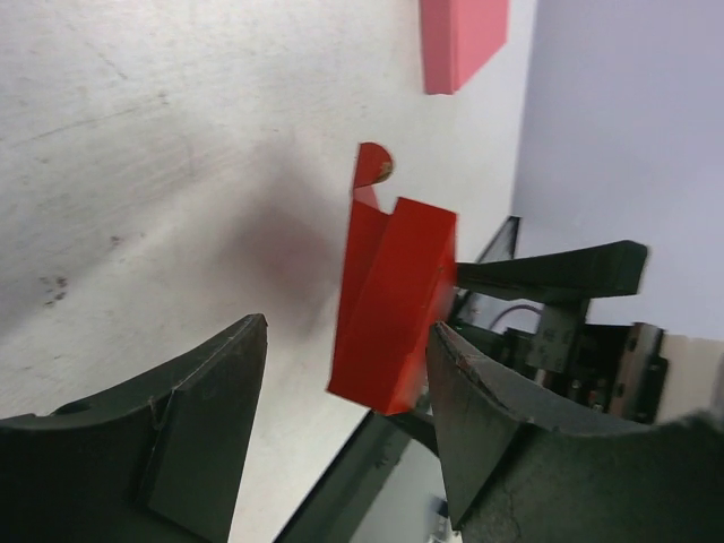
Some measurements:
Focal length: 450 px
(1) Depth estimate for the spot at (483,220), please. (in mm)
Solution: Maybe 603 mm.
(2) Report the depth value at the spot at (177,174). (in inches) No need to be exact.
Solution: Close to 7 in.
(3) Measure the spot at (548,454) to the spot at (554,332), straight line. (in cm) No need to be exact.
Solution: roughly 21 cm
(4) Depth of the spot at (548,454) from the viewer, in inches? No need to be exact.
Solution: Approximately 2 in.
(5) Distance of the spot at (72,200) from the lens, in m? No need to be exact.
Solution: I'd say 0.15 m.
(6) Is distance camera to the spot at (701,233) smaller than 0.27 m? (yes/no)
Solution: No.
